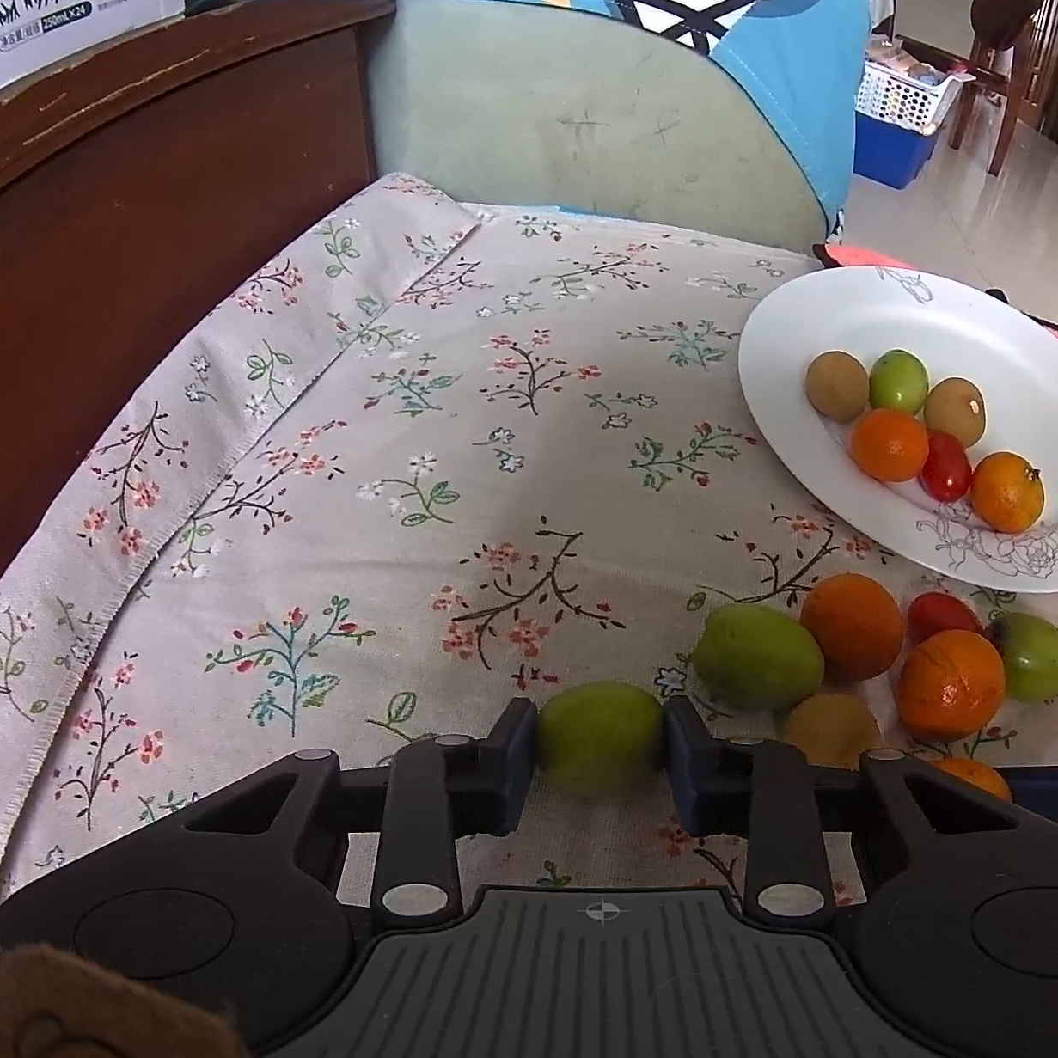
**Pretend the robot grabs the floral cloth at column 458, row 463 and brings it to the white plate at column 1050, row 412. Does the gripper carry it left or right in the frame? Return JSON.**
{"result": "right"}

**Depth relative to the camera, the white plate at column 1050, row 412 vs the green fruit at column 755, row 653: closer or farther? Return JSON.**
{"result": "farther"}

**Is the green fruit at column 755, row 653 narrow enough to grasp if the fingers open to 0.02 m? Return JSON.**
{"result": false}

